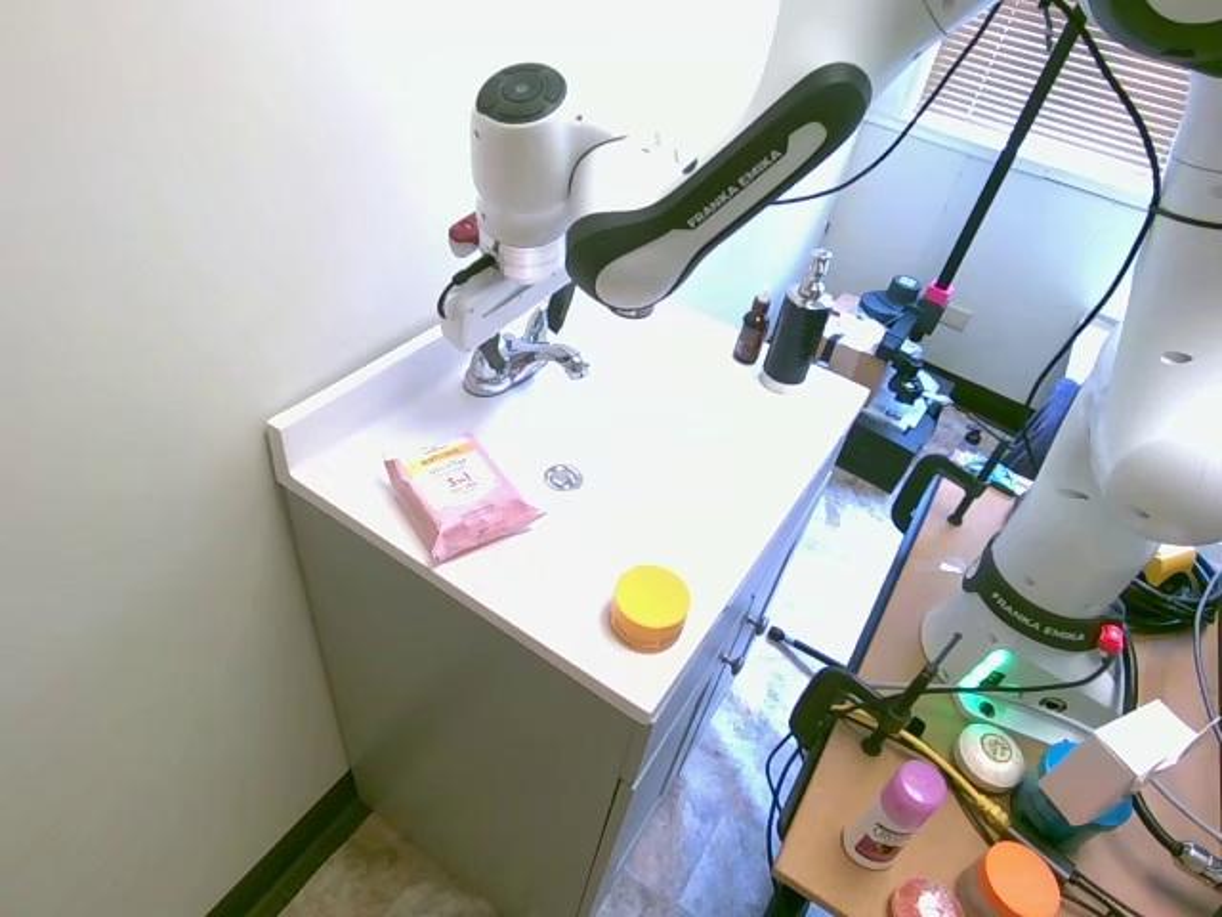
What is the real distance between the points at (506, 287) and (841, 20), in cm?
37.2
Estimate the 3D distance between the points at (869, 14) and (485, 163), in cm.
29.7
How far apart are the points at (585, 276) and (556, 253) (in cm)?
11.7
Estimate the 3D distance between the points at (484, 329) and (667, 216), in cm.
26.8
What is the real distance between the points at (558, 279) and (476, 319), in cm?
11.0
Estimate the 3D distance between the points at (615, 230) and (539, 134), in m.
0.095
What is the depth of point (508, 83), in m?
0.586
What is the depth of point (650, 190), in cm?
59.2
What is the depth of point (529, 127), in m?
0.570
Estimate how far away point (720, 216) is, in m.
0.557
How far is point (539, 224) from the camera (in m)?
0.658
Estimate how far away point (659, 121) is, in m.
0.634
